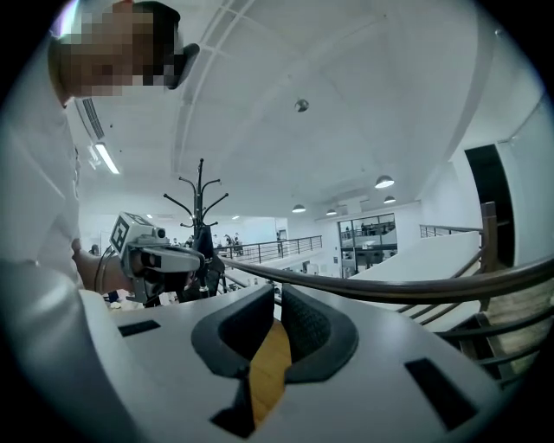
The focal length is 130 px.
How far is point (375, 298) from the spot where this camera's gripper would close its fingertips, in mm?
536

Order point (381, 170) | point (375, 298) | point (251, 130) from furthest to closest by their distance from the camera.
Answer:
point (381, 170) → point (251, 130) → point (375, 298)

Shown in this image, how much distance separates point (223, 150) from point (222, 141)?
1.146 ft

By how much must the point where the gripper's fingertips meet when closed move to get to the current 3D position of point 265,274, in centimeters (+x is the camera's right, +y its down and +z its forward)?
(-8.3, 33.4, 78.7)

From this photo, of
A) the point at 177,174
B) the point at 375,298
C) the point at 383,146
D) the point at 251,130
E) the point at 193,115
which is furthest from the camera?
the point at 177,174

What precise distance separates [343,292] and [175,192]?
16.890 ft

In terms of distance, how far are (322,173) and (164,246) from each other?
4884mm

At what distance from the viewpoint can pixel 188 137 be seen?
2348mm

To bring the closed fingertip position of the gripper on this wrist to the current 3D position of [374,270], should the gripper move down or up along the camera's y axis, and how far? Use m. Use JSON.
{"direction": "down", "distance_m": 0.686}

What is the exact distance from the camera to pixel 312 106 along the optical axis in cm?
204.3

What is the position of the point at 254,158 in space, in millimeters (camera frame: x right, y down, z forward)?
(-664, -1780, 3545)

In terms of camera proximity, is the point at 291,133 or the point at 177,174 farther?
the point at 177,174

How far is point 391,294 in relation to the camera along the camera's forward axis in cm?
34.7

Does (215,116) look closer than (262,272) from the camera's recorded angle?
No

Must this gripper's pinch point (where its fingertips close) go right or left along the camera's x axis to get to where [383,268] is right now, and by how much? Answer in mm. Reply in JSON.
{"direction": "right", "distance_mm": 1510}

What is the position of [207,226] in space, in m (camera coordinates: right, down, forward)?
(-0.412, 0.034, 0.711)

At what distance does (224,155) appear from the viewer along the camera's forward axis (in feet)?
10.61

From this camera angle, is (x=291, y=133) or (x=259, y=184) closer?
(x=291, y=133)

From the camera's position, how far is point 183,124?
1.82 m

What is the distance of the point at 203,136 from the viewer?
246.7 cm

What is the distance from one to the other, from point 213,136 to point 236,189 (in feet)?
7.12

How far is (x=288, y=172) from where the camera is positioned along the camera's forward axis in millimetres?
4292

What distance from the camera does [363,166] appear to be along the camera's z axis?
3.89 metres

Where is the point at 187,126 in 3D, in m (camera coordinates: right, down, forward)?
(-1.726, -1.789, 1.886)

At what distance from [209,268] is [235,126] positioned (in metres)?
2.92

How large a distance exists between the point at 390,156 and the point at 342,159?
1.71 meters

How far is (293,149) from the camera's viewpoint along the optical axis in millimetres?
3257
